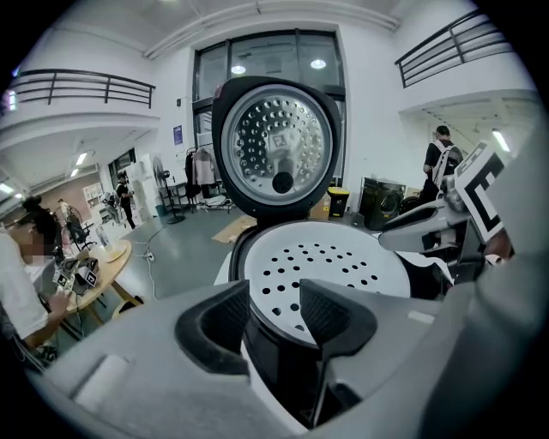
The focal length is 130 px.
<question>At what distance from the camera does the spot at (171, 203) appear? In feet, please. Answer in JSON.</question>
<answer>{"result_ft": 7.7}</answer>
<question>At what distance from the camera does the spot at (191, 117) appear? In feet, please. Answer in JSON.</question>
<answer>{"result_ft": 7.6}</answer>
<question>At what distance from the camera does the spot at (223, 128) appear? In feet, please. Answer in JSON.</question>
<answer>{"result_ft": 0.5}</answer>
